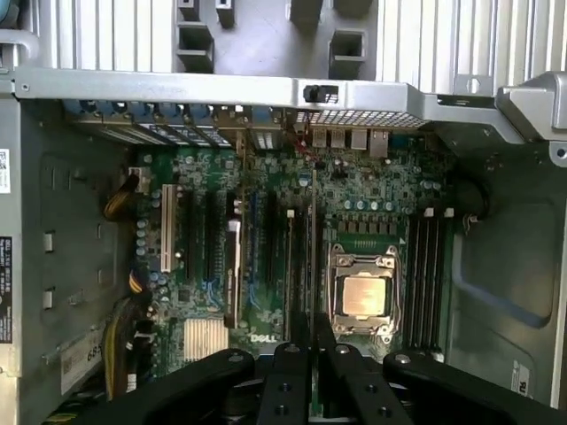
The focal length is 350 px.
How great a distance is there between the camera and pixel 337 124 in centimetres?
31.3

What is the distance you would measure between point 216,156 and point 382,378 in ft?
0.968

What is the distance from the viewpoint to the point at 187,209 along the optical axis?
34.8cm

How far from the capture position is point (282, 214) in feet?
1.156

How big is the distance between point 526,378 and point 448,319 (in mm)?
113

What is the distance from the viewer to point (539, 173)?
9.47 inches

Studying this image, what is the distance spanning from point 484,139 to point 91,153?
29.7 centimetres

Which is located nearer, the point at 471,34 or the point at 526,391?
the point at 526,391

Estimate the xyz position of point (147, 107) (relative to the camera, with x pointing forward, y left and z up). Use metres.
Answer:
(0.230, 0.090, 0.072)

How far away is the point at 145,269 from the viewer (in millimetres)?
350

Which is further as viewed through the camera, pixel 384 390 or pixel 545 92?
pixel 545 92

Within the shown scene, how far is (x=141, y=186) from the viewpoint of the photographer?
0.328 metres

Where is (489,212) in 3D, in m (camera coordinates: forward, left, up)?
(0.304, -0.182, 0.003)

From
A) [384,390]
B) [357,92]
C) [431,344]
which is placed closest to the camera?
[384,390]

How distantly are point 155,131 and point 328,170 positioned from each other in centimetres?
16.7

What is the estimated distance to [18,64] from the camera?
0.356 metres

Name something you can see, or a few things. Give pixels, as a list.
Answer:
- memory stick [313, 293]

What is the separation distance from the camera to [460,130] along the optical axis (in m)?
0.261
